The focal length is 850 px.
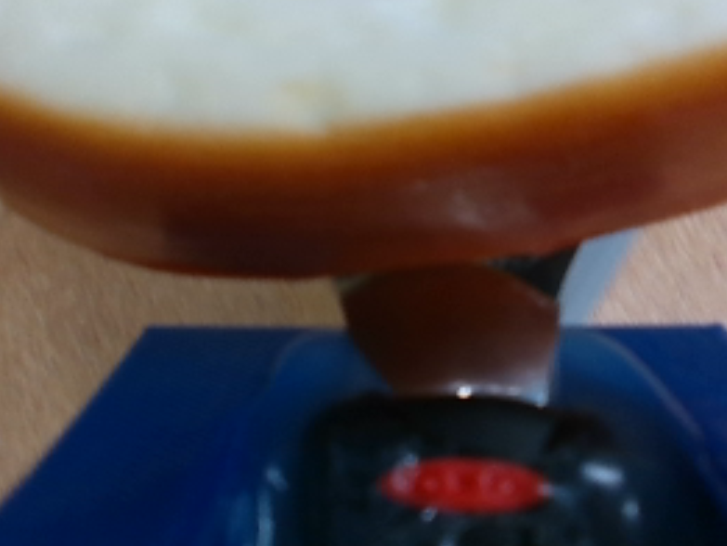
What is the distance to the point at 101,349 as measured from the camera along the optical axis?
0.263 meters

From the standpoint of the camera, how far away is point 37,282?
27.0cm

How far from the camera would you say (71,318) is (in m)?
0.266

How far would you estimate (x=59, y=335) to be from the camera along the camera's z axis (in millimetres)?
265

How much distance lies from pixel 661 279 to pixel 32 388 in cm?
19.3

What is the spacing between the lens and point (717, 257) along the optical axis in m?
0.258

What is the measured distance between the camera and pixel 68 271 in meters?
0.271

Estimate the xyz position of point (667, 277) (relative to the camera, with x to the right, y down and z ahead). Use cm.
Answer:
(9.1, 0.1, 25.8)

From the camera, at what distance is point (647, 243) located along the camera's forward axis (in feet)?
0.855

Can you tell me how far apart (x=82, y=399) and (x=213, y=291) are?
51mm

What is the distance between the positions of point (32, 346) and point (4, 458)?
0.034 meters

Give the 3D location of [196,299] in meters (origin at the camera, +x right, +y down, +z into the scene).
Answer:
(-0.052, 0.008, 0.265)

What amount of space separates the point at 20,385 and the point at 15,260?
0.040m

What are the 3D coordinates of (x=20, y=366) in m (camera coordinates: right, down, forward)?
(-0.105, 0.029, 0.263)

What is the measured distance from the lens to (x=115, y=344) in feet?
0.864

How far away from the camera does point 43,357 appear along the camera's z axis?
26.4 centimetres
